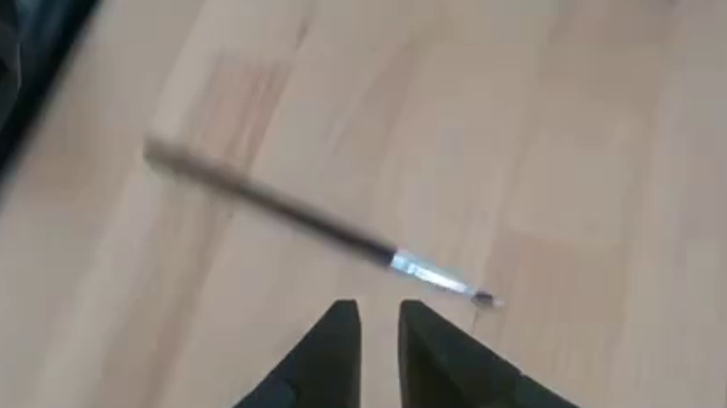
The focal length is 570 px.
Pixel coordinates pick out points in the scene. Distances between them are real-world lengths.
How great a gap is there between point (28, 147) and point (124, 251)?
0.073 m

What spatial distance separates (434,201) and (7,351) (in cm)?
18.6

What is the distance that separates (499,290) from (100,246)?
166 mm

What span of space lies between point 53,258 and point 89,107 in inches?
2.92

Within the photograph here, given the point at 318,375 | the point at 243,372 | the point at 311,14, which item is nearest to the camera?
the point at 318,375

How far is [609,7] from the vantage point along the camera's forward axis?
27.0cm

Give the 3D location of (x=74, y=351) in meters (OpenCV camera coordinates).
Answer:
(-0.117, 0.059, 0.218)

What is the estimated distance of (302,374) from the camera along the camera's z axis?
74 mm

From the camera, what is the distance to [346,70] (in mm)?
262

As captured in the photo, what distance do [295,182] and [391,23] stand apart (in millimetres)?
90

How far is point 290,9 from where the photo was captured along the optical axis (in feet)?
0.908

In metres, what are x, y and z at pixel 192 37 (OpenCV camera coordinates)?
(-0.082, -0.080, 0.273)

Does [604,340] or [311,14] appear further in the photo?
[311,14]

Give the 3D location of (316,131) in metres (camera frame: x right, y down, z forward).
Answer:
(-0.021, -0.031, 0.251)

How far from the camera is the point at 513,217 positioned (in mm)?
233

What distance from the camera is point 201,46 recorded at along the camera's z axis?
0.889 ft

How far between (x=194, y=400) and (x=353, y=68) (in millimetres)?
158

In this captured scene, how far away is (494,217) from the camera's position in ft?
0.765

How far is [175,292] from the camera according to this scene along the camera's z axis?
22.6 cm

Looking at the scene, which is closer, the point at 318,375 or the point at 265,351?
the point at 318,375

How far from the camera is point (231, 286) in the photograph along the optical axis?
22.6cm

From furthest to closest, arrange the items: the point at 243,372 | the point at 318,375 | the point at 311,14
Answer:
the point at 311,14 > the point at 243,372 > the point at 318,375
